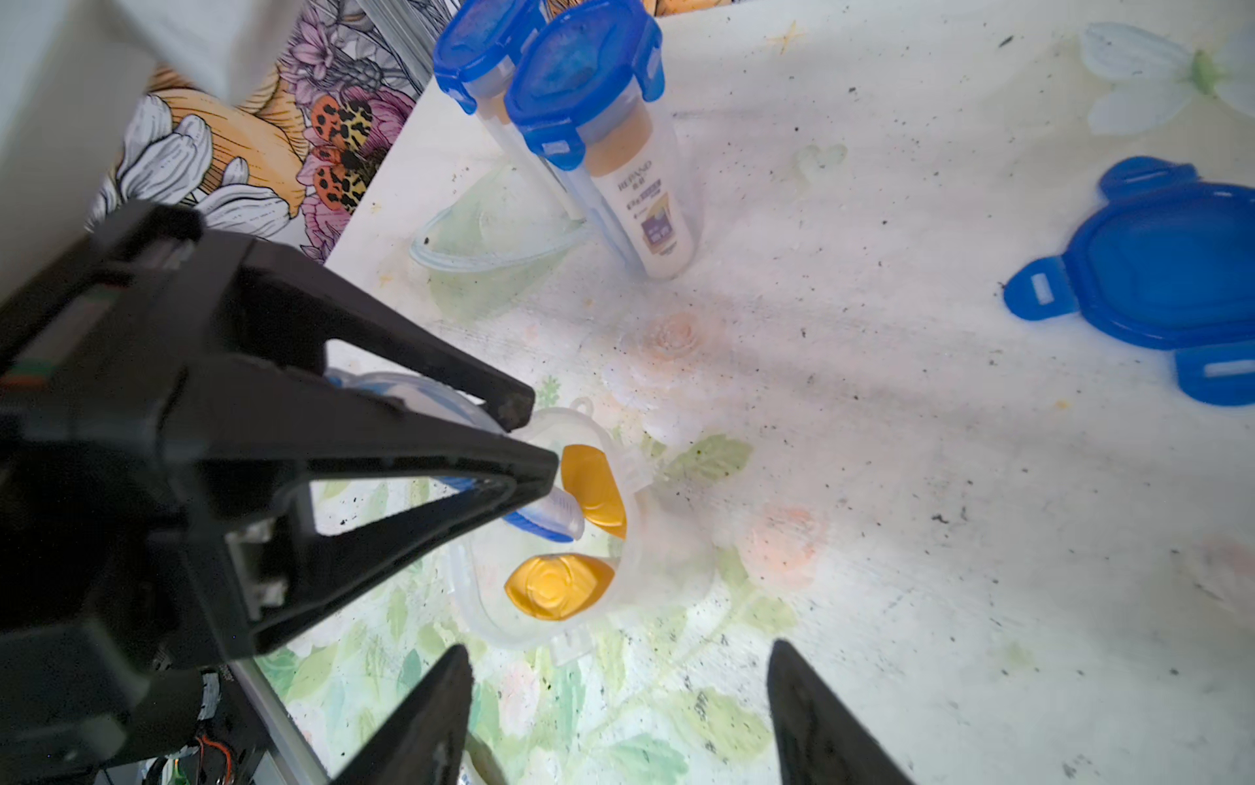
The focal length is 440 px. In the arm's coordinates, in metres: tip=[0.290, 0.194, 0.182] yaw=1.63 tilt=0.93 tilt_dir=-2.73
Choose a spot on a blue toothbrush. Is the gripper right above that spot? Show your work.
Blue toothbrush: at (544, 521)
Where the gripper would land: (754, 627)
Offset right in the image ≈ -0.043 m
Offset up in the image ≈ 0.036 m
Image right, in the arm's axes = (cos(yaw), sin(yaw)) = (cos(1.63), sin(1.63)) = (-0.059, 0.998)
Image up, in the arm's axes = (-sin(yaw), cos(yaw)) = (-0.998, -0.059)
Move = offset right × image right + offset up × image up = -0.043 × (-0.059, 0.998) + 0.036 × (-0.998, -0.059) = (-0.033, -0.045) m
Goal = tip + move = (0.290, 0.194) + (-0.033, -0.045) = (0.257, 0.149) m
Distance to move = √((-0.033)² + (-0.045)²) = 0.056 m
Lined up (within 0.02 m)? 0.056 ≥ 0.02, so no
